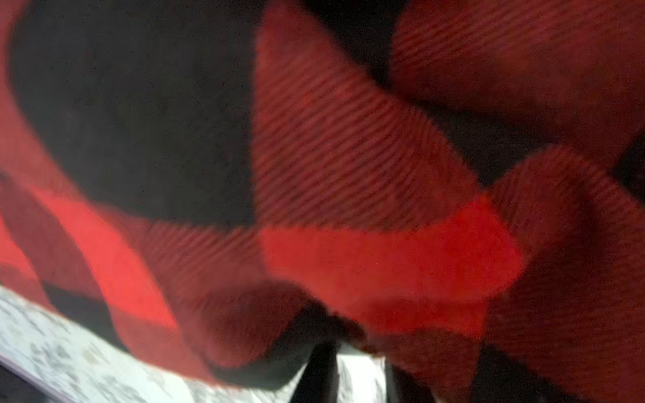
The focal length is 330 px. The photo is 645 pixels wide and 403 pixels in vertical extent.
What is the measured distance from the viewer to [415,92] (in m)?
0.058

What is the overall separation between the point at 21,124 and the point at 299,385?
0.070 metres

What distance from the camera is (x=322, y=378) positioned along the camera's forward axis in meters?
0.079

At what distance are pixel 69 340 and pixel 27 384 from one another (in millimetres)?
125

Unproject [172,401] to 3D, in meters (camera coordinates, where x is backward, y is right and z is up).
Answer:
(-0.193, -0.074, -0.093)

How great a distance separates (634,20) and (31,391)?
1.311ft

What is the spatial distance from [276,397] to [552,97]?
14.0cm

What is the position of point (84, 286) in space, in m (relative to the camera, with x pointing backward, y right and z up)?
(-0.100, -0.062, -0.020)

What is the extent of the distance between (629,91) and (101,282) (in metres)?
0.121

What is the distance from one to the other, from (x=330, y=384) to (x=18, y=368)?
323 millimetres

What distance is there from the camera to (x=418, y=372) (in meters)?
0.072

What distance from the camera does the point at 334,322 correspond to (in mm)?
87

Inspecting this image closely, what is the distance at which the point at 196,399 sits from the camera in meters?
0.178

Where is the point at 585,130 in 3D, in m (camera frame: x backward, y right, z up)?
(-0.053, 0.047, 0.012)

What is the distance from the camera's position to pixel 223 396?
0.164 m

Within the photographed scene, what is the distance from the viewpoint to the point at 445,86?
5.6 cm

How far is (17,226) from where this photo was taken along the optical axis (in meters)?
0.106

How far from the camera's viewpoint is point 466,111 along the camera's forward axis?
5.8cm
